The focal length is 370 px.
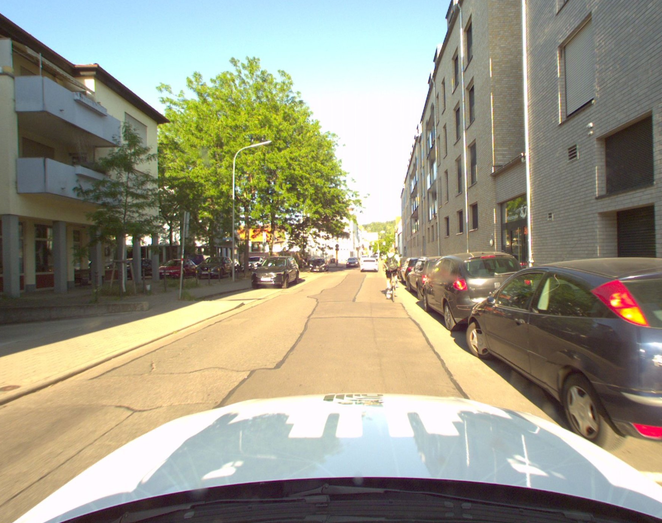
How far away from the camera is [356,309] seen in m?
10.4

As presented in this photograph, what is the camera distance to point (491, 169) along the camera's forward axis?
14.4 metres

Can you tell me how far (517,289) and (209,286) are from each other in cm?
1792

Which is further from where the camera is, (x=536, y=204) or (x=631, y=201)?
(x=536, y=204)

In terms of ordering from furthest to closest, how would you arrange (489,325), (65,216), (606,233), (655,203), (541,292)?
(65,216), (606,233), (655,203), (489,325), (541,292)

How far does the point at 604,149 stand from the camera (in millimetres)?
7779

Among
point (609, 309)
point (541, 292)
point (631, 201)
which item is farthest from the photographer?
point (631, 201)

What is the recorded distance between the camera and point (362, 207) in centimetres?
3231

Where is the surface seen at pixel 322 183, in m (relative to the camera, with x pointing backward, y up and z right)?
(-26.53, 5.60, -0.52)

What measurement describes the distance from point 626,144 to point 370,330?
6.39 metres

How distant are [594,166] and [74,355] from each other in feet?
35.8

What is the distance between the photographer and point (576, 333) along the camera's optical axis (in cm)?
300

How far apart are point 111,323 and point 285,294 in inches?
313

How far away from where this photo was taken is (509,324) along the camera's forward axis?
4.26m

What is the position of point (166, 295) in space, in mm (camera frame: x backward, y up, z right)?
(-15240, -1354, -6642)

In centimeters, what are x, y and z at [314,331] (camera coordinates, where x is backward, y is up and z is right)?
(-755, -141, -31)

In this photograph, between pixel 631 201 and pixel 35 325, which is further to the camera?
pixel 35 325

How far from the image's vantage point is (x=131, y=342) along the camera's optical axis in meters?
7.51

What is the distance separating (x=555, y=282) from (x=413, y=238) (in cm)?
4718

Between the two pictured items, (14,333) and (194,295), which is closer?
(14,333)

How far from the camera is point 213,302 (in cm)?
1329

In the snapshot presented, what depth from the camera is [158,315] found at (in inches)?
422

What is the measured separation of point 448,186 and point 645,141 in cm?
1575
